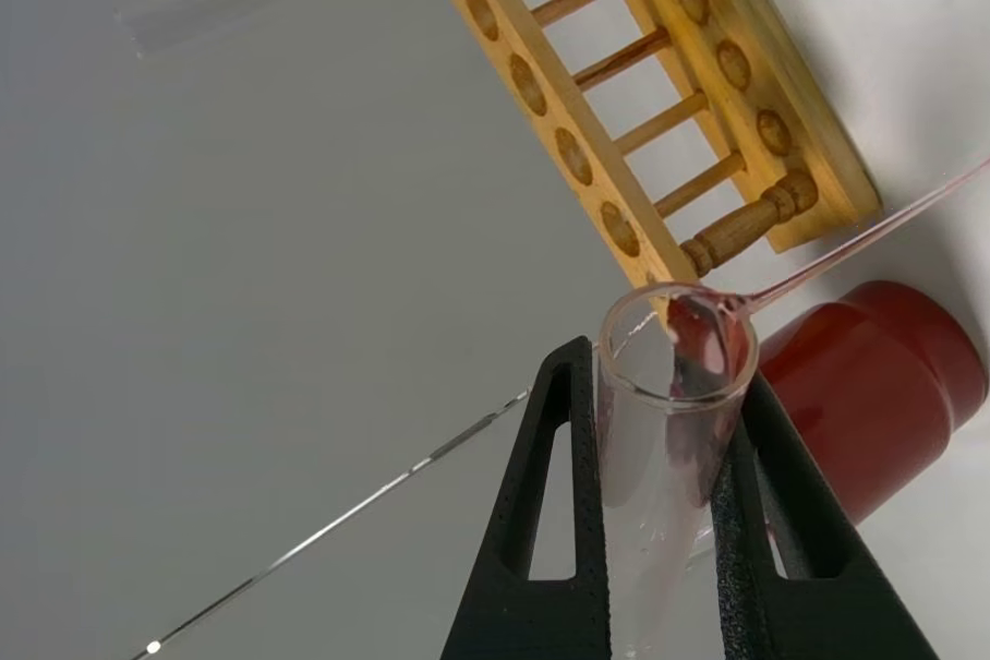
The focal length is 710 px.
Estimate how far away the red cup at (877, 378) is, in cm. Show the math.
True size ≈ 7.1 cm
Edge pixels: (831, 302), (930, 463)
Size in the image = √((930 − 831)² + (463 − 302)²) = 189 px
Depth = focal length × true size / size in the image = 710 × 7.1 / 189 = 26.7 cm
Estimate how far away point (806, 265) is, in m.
0.324
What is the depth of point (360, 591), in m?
0.426
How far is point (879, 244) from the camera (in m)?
0.274
